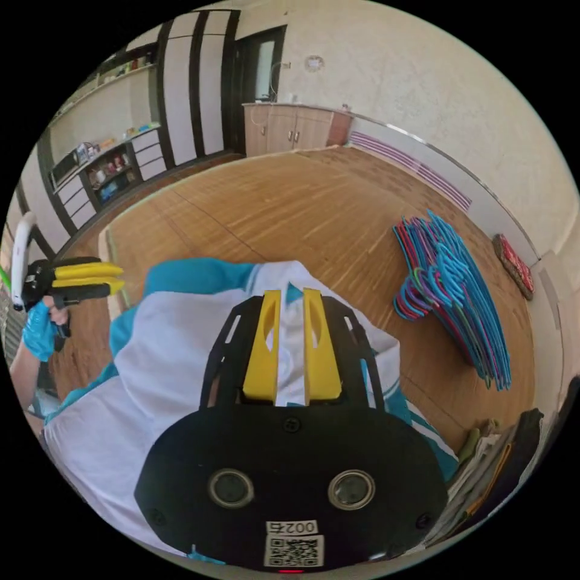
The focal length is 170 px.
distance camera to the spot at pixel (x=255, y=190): 559 mm
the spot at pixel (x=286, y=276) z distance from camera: 307 mm
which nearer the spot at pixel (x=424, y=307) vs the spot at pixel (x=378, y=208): the spot at pixel (x=424, y=307)
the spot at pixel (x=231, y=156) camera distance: 2408 mm
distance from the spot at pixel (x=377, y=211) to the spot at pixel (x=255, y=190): 485 mm
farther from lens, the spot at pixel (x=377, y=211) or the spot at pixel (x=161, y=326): the spot at pixel (x=377, y=211)
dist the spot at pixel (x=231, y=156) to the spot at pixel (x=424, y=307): 3592 mm
